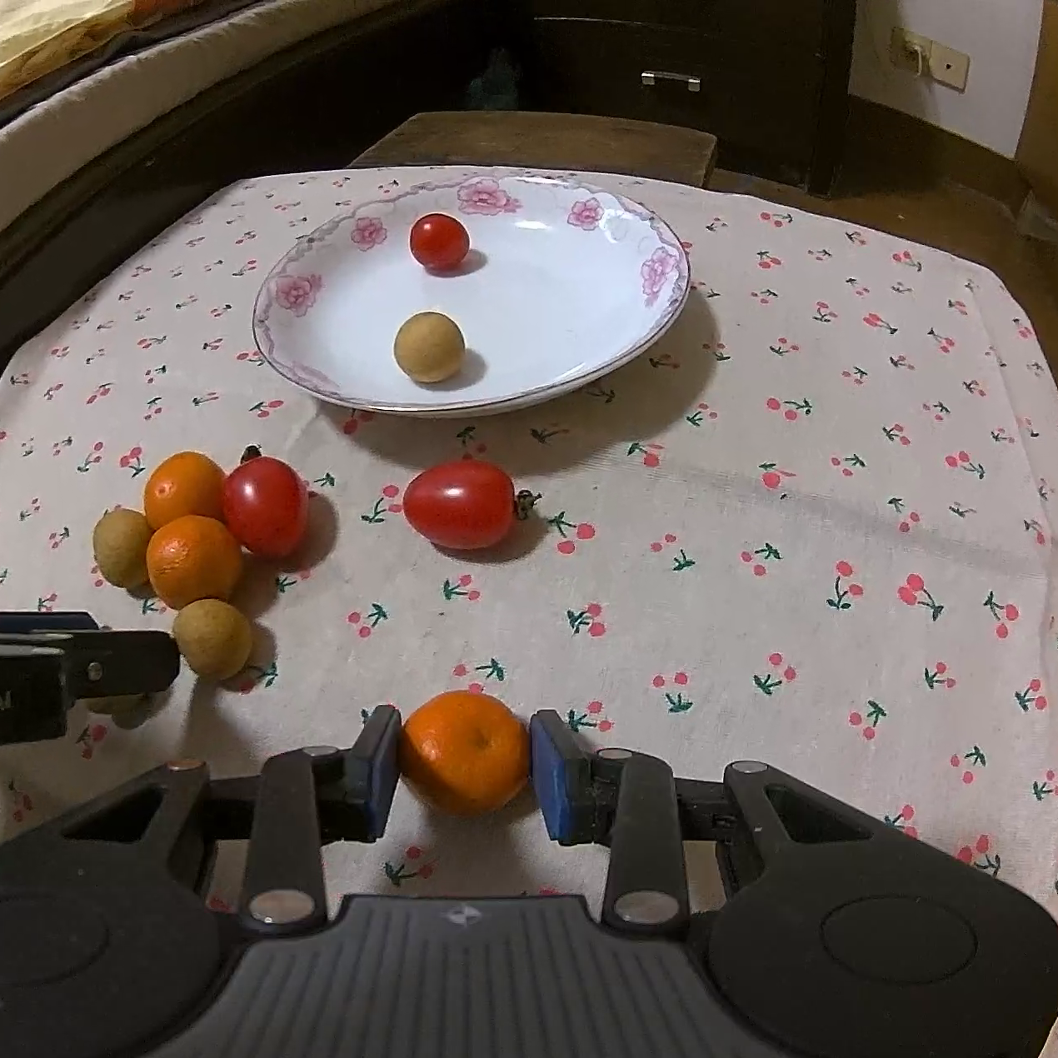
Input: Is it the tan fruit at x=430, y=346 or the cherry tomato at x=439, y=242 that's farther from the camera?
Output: cherry tomato
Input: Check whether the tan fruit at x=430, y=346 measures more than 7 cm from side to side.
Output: No.
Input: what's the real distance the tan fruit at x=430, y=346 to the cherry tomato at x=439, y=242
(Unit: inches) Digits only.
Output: 3.3
